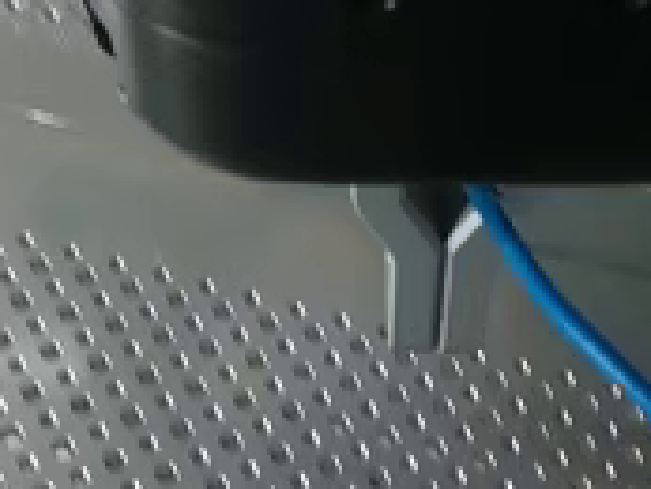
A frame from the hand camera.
**Tell me the distance from the viewpoint to the point at [359, 385].**
471 mm

**Need depth of the point at [476, 441] from the camera.**
459 mm

**Estimate the camera's range to the point at [299, 261].**
505 mm

**the depth at the point at [543, 472]?**
456 mm

**What's the camera depth reading for the point at [167, 227]?**
506 mm

**distance from camera to the point at [355, 272]?**
505 mm

**Say the depth of the point at [77, 197].**
510 mm

